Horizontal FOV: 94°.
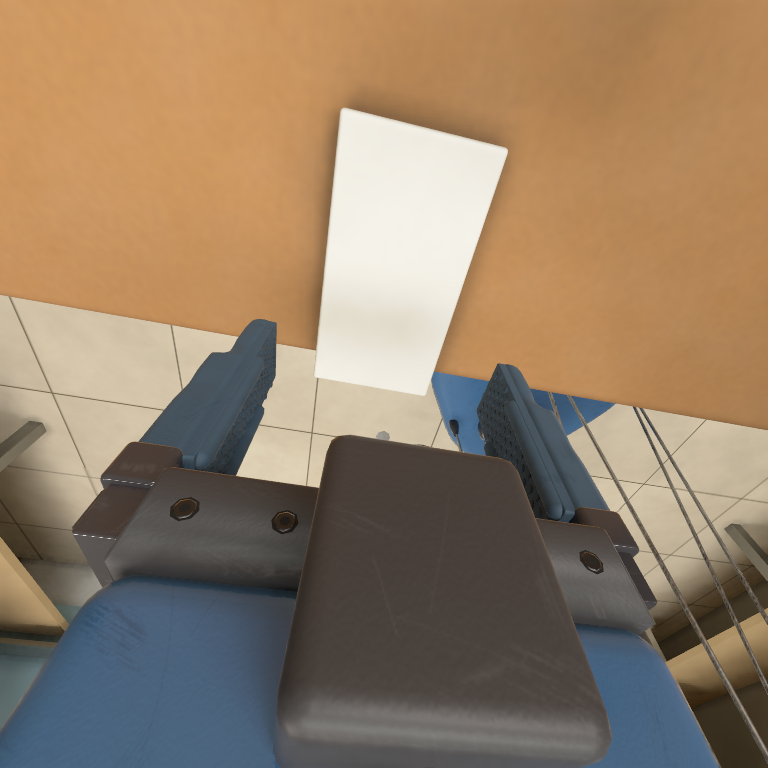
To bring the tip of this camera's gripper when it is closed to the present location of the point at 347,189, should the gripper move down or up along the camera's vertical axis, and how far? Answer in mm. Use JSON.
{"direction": "up", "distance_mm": 90}

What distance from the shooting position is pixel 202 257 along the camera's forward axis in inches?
8.35

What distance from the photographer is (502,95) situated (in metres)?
0.166

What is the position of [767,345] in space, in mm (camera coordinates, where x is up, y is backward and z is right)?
(26, -239, 258)

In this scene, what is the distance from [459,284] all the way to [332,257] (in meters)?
0.073

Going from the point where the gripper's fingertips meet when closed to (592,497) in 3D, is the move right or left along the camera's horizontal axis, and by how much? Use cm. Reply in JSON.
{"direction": "right", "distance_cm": 5.8}

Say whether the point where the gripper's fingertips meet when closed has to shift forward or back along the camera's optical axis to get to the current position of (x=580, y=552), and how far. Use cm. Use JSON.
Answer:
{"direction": "back", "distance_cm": 8.6}

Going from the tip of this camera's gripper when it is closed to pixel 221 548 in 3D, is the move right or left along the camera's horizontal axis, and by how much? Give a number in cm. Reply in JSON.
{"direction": "left", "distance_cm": 2.7}

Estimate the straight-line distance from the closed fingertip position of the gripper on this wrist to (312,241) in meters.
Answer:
0.099

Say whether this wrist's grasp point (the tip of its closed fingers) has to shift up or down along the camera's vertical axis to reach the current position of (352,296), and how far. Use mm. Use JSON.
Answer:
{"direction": "up", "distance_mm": 45}

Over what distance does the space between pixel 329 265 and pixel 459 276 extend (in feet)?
0.241

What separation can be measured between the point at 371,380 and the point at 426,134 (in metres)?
0.141

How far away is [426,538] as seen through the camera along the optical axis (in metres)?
0.044

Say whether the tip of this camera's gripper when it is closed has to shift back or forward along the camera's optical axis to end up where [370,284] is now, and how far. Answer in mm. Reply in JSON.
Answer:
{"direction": "forward", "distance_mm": 46}

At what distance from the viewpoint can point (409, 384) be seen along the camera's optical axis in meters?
0.245

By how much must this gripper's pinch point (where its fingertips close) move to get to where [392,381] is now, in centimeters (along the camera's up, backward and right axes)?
(-0.5, -8.6, 0.6)

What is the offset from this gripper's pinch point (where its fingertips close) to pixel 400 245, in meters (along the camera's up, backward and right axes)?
(0.068, -0.033, 0.009)

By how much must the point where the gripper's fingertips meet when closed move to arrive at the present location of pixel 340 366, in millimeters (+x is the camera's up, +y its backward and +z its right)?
(5, -79, -29)

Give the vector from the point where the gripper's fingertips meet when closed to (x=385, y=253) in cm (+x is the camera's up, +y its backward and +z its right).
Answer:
(6.5, -3.6, 0.1)

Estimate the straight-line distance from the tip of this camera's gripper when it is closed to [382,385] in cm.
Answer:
8.8
